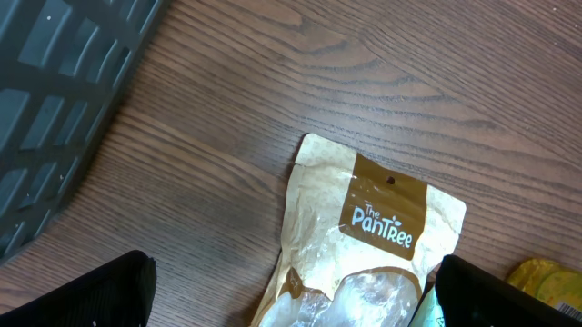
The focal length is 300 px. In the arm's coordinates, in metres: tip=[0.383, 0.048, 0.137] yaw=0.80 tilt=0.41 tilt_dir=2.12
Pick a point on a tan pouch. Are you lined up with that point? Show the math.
Tan pouch: pixel (373, 223)
Going straight down, the gripper lands at: (271, 195)
Gap right in the picture ≈ 0.074 m
Gap up in the picture ≈ -0.016 m
Picture right, in the arm's axes = (cos(yaw), sin(yaw)) = (cos(0.80), sin(0.80)) = (0.697, 0.717)
Picture up, in the arm's axes = (-sin(yaw), cos(yaw)) = (-0.717, 0.697)
Move = gap right × picture right + gap up × picture up = 0.074 × (0.697, 0.717) + (-0.016) × (-0.717, 0.697) = (0.063, 0.042) m
Target = tip + move = (0.383, 0.048) + (0.063, 0.042) = (0.446, 0.090) m
Distance to move = √(0.063² + 0.042²) = 0.076 m
Lined up (within 0.02 m)? 0.076 ≥ 0.02, so no
